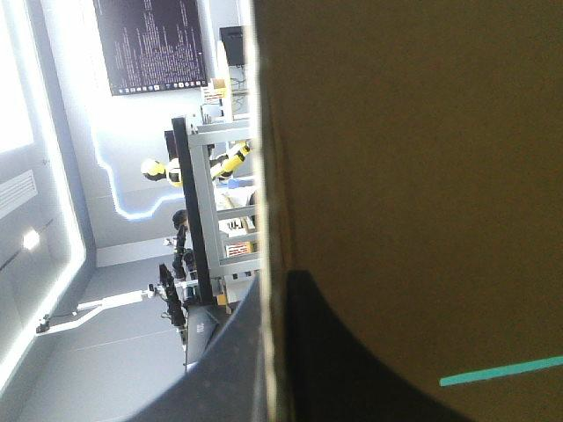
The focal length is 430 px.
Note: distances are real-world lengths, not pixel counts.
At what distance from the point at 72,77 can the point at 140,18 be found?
0.851 m

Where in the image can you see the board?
[413,176]

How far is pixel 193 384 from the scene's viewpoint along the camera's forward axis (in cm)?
6.8

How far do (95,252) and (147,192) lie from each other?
2.793ft

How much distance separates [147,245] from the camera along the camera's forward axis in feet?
15.489

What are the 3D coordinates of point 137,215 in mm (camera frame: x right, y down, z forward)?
(-1487, 280, 4629)

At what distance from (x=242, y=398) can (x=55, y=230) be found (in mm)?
4539

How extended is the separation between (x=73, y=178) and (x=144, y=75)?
1251mm

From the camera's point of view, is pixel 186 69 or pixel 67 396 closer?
pixel 67 396

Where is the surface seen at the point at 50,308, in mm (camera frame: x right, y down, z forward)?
(-1964, 1028, 3800)

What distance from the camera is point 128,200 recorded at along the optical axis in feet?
14.978

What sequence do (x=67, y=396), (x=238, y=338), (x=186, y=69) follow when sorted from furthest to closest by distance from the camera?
(x=186, y=69)
(x=67, y=396)
(x=238, y=338)

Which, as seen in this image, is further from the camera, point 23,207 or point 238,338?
point 23,207

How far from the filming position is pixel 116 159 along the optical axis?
14.473ft

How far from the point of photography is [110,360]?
3.466 m

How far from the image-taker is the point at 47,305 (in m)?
3.792

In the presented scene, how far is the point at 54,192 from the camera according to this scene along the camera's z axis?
4.127m

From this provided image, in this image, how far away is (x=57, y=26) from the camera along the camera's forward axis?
3.983 metres
